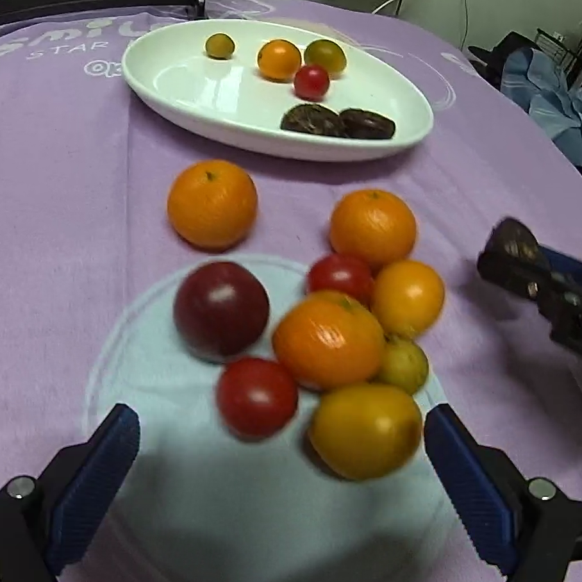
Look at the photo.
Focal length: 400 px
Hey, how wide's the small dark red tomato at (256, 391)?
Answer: 2.8 cm
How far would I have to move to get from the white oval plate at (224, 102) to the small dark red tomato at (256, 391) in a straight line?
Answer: 23.2 cm
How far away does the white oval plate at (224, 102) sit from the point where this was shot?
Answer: 27.2 cm
